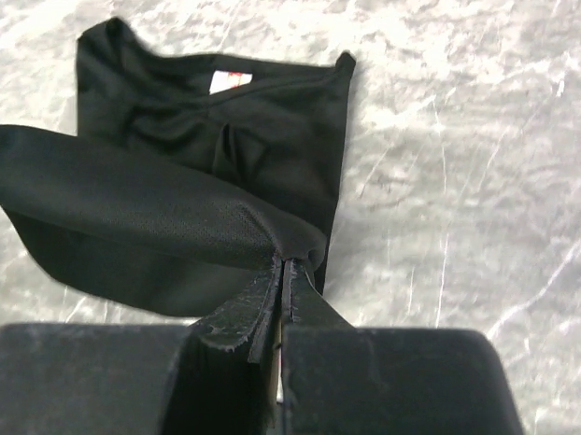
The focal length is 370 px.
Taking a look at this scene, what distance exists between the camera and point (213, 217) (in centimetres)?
15.6

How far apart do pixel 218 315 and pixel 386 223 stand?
0.706 feet

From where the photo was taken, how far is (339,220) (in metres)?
0.285

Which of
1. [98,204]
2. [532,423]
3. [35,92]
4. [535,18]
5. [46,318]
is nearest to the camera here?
[98,204]

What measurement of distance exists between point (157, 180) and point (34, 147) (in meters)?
0.069

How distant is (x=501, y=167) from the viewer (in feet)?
0.850

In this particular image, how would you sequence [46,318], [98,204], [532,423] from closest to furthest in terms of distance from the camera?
1. [98,204]
2. [532,423]
3. [46,318]

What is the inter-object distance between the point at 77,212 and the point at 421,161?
0.728 ft

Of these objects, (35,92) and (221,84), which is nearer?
(221,84)

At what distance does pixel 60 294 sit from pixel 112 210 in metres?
0.234

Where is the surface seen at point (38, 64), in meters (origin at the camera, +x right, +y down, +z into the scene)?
(-0.211, -0.128, 0.308)

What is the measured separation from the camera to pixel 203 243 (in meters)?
0.158

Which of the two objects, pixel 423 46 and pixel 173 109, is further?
pixel 173 109

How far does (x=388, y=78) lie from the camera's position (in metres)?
0.263

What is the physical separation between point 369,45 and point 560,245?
20.1cm

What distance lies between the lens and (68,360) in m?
0.032

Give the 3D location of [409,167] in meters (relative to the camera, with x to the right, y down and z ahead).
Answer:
(0.088, -0.037, 0.270)

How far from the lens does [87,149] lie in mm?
178

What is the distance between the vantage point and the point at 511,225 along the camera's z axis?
264 mm

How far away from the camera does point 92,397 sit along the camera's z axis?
0.030 metres

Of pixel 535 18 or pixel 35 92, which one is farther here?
pixel 35 92

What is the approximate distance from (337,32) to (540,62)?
14.1 centimetres

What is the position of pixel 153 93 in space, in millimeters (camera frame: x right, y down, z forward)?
(-109, -98, 292)
